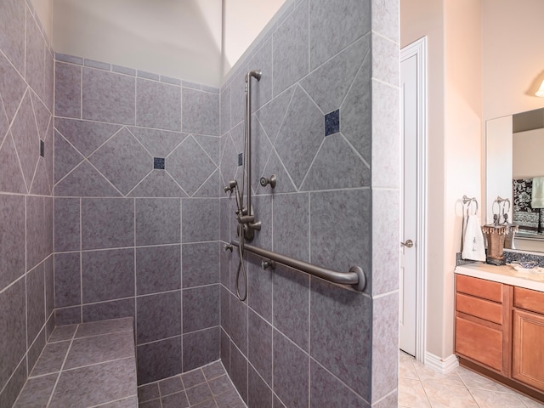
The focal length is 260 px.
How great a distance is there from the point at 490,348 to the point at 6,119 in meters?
2.97

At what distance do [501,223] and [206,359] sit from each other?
8.71 feet

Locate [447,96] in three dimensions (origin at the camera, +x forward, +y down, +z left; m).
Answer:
(1.98, -0.83, -1.36)

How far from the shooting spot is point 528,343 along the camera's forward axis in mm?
1660

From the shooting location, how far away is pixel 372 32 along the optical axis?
30.5 inches

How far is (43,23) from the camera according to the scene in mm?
1315

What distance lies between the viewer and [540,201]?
199 centimetres

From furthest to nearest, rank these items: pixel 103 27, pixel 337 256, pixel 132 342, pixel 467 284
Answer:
pixel 467 284 > pixel 103 27 > pixel 132 342 > pixel 337 256

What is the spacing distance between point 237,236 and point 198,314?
2.42 ft

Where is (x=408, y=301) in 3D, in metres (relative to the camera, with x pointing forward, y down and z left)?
(2.19, 0.83, -1.17)

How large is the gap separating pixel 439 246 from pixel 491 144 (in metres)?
1.08

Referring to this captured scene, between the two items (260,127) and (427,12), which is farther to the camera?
(427,12)

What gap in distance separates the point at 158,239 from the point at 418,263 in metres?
2.04

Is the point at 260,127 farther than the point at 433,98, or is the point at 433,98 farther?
the point at 433,98

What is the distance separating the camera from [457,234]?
6.86ft

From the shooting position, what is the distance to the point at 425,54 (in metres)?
2.06

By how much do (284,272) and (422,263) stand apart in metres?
1.49

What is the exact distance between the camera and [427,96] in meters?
2.07

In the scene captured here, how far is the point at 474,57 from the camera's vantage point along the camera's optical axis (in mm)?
2227

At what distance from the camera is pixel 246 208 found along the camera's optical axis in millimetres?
1492

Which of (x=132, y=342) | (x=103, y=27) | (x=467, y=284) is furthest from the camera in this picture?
(x=467, y=284)

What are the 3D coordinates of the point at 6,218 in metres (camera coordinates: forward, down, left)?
(0.88, 0.05, 0.92)
